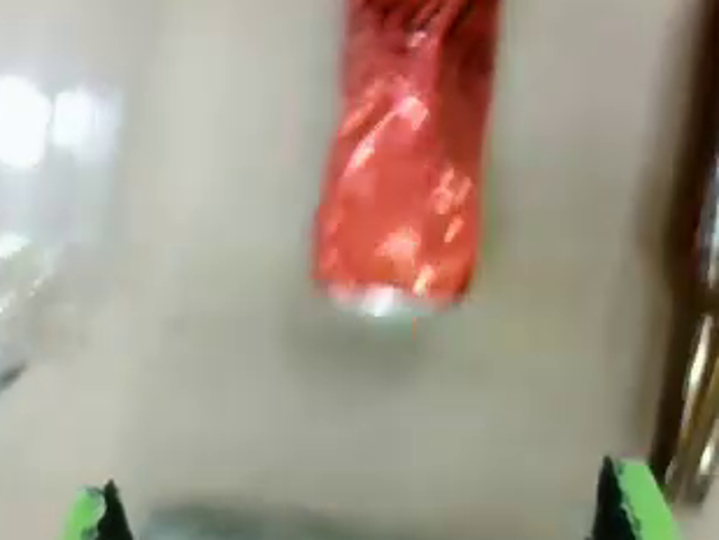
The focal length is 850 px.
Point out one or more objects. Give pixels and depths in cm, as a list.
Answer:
- red can (410,136): 26.1 cm

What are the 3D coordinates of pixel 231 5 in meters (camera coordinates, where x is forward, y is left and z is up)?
(0.279, 0.043, 0.091)

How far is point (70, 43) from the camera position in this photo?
0.930ft

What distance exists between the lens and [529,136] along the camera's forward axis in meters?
0.284

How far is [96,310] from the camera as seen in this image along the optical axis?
11.96 inches

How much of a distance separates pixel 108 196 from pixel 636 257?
188mm

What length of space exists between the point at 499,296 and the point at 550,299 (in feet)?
0.059

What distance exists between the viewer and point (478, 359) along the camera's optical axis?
296 millimetres

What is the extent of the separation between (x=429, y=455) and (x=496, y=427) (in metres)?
0.027

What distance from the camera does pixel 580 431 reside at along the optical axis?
0.971 feet

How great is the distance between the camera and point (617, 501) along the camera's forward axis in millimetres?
129

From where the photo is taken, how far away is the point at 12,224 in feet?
0.981

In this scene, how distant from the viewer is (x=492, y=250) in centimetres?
29.1

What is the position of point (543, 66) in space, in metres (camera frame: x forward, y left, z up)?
(0.281, -0.063, 0.070)

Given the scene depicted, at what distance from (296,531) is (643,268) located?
0.165 m
